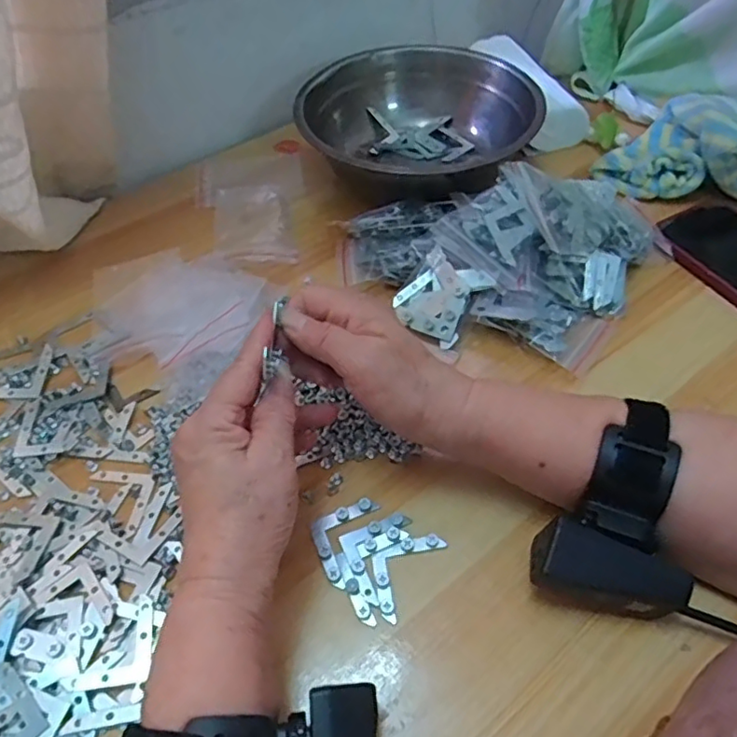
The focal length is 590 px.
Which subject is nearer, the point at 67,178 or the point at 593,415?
the point at 593,415

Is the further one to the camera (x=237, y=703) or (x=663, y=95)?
(x=663, y=95)

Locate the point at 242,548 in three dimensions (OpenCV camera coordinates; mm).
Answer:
(-54, 76, 250)

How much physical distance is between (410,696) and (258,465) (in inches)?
5.37

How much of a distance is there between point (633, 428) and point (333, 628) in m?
0.185

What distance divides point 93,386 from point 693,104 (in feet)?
1.852

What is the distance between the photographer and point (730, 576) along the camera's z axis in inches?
11.51

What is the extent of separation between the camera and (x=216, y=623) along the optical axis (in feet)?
0.769

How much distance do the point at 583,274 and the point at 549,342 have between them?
6.7cm

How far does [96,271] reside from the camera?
19.20 inches

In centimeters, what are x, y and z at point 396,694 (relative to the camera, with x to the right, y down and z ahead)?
(1.3, 15.9, 28.7)

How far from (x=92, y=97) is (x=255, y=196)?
0.484ft

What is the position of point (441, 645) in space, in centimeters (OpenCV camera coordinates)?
(3.7, 14.0, 29.9)

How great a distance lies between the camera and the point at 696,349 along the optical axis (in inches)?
16.60

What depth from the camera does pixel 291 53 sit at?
23.81 inches

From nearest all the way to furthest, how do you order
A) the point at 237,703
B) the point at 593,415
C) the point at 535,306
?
the point at 237,703 < the point at 593,415 < the point at 535,306

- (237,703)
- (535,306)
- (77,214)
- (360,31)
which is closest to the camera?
(237,703)

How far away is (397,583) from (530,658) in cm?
7.5

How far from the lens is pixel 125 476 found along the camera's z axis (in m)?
0.369

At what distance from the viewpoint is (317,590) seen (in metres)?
0.319

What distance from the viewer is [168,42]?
53.0 centimetres

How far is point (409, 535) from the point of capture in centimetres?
33.2

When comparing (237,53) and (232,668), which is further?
(237,53)
